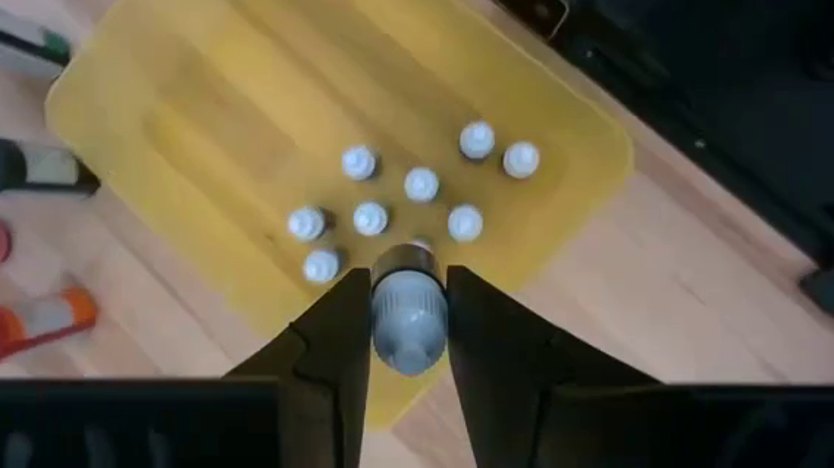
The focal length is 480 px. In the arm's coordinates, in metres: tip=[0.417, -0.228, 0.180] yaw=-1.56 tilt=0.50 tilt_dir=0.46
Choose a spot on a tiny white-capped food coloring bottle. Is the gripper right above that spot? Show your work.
Tiny white-capped food coloring bottle: at (408, 313)
Where the gripper would land: (413, 291)
Gap right in the picture ≈ 0.001 m
Gap up in the picture ≈ -0.004 m
Picture right, in the arm's axes = (cos(yaw), sin(yaw)) = (cos(-1.56), sin(-1.56)) = (0.011, -1.000)
Picture up, in the arm's axes = (-sin(yaw), cos(yaw)) = (1.000, 0.011)
Move = gap right × picture right + gap up × picture up = 0.001 × (0.011, -1.000) + (-0.004) × (1.000, 0.011) = (-0.004, -0.001) m
Goal = tip + move = (0.417, -0.228) + (-0.004, -0.001) = (0.413, -0.229) m
Length of the move = √((-0.004)² + (-0.001)²) = 0.004 m
Lined up (within 0.02 m)? 0.004 < 0.02, so yes
